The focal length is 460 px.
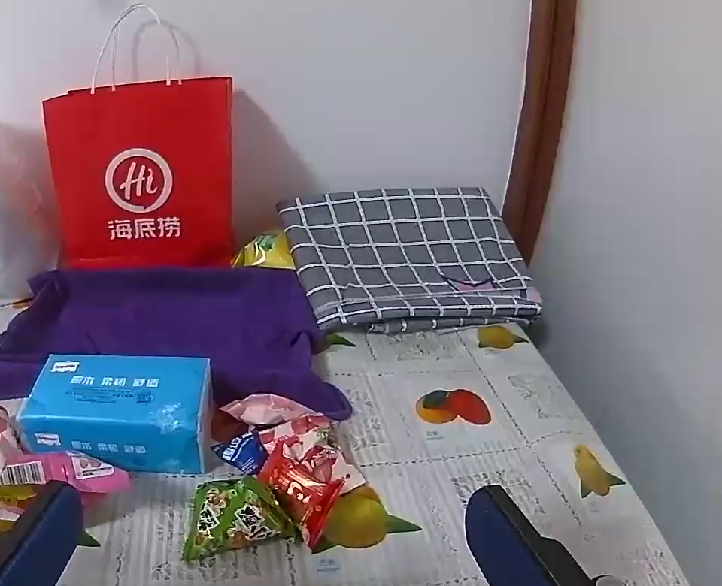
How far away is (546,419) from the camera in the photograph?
1.490 ft

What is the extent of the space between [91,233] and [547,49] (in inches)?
28.12

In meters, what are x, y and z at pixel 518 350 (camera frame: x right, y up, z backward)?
(0.204, -0.068, -0.568)

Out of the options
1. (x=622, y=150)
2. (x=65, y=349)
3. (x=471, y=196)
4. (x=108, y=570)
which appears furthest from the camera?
(x=471, y=196)

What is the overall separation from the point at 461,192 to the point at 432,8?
0.294m

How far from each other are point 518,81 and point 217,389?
643mm

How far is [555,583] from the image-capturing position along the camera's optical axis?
0.223 ft

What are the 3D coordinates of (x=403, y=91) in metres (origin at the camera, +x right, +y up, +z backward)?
(0.072, 0.299, -0.643)

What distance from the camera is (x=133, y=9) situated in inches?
18.79

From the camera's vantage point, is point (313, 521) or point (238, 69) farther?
point (238, 69)

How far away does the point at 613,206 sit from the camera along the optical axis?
23.12 inches

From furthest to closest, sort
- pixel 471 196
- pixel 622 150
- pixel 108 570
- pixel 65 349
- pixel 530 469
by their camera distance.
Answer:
pixel 471 196, pixel 622 150, pixel 65 349, pixel 530 469, pixel 108 570

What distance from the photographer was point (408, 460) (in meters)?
0.387

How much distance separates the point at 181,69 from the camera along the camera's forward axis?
544 millimetres

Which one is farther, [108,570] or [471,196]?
[471,196]

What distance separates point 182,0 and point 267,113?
0.672ft

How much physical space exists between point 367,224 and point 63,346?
1.422 feet

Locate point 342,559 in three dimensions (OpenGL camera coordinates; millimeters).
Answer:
(-7, -187, -290)

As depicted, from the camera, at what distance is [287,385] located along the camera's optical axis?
411 mm

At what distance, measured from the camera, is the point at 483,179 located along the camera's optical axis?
29.35 inches

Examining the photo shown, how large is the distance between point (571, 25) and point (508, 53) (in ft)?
0.387

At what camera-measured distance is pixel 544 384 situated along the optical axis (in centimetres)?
50.7

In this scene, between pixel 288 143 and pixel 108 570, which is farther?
pixel 288 143
